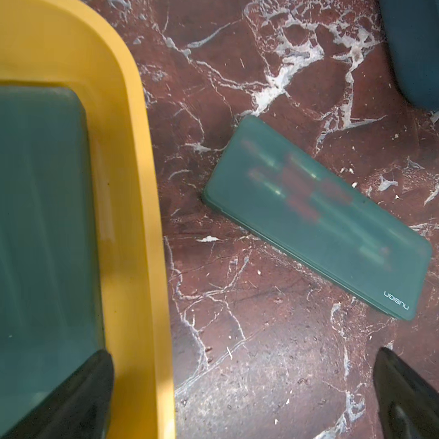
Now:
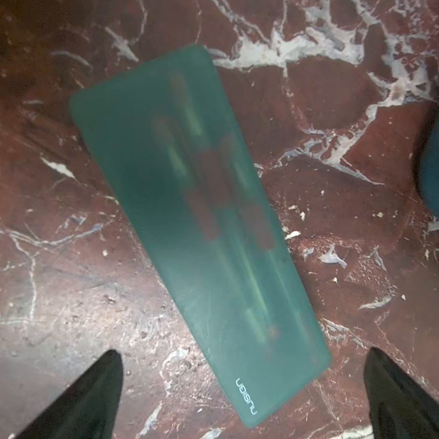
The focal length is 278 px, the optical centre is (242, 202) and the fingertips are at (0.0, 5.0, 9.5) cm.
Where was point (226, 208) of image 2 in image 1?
[313, 195]
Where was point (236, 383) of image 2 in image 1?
[385, 295]
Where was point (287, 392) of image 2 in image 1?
[418, 284]
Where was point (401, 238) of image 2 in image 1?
[419, 141]
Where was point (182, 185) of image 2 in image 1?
[283, 198]
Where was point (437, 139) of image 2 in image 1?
[399, 61]
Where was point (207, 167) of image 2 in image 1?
[289, 179]
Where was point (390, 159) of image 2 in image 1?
[379, 96]
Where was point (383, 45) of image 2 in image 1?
[330, 34]
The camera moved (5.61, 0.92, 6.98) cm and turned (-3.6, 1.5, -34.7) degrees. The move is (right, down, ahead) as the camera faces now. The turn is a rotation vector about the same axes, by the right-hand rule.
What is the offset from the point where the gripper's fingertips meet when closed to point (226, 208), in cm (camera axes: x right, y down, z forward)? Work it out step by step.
Match in image 1: (313, 195)
Lens distortion: small
Corrected for the turn = (313, 195) rotated by (3.6, -1.5, 34.7) degrees = (302, 218)
Shift in x = 302 - 226 = 76 px
Pixels from centre = 302 - 242 = 60 px
Depth = (focal length * move right - pixels from centre * move ahead) / shift = (278 * 5.61 - 60 * 6.98) / 76 = (1559.58 - 418.8) / 76 = 1140.78 / 76 = 15.0 cm
Right of the camera = (x - centre x) * depth / focal length = (226 - 242) * 15.0 / 278 = -0.9 cm
Down from the camera = (y - centre y) * depth / focal length = (208 - 202) * 15.0 / 278 = 0.3 cm
Offset = (right, down, depth) - fingertips = (-0.9, 0.3, 15.0) - (0.0, 5.0, 9.5) = (-0.9, -4.7, 5.5) cm
Between the fingers? no
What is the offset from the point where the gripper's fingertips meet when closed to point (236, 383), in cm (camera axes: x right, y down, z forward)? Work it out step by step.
Match in image 1: (385, 295)
Lens distortion: small
Corrected for the turn = (385, 295) rotated by (3.6, -1.5, 34.7) degrees = (303, 336)
Shift in x = 303 - 236 = 67 px
Pixels from centre = 303 - 242 = 61 px
Depth = (focal length * move right - pixels from centre * move ahead) / shift = (278 * 5.61 - 61 * 6.98) / 67 = (1559.58 - 425.78) / 67 = 1133.8 / 67 = 16.9 cm
Right of the camera ≈ -0.4 cm
Down from the camera ≈ 10.3 cm
Offset = (right, down, depth) - fingertips = (-0.4, 10.3, 16.9) - (0.0, 5.0, 9.5) = (-0.4, 5.3, 7.4) cm
Between the fingers? no
